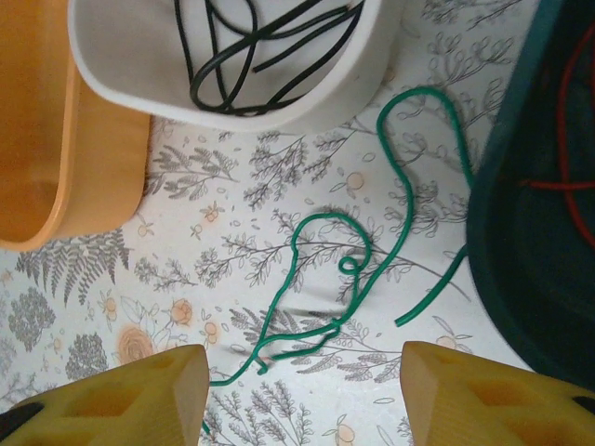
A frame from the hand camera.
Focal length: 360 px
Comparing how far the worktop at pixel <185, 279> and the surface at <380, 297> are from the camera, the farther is the worktop at pixel <185, 279>.
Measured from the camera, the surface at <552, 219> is 146 millimeters away.
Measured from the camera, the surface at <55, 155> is 300 millimeters away.
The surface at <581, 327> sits 137 millimeters from the camera.
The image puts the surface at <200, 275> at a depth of 234 millimeters.
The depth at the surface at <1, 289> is 346 millimeters.
